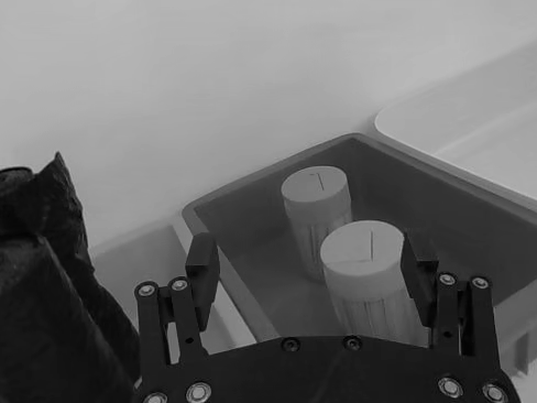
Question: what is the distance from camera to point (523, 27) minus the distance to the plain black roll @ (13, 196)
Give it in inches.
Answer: 9.1 inches

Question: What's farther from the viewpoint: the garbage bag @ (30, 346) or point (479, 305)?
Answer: The garbage bag @ (30, 346)

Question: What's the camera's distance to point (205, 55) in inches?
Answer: 13.7 inches

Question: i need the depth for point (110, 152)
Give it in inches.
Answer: 13.7 inches

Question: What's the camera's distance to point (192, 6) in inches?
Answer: 13.0 inches

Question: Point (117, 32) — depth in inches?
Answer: 12.5 inches

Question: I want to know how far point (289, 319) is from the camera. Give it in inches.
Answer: 12.8 inches

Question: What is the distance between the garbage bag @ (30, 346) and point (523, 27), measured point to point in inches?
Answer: 21.2 inches

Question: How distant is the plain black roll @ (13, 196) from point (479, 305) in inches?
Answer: 8.8 inches

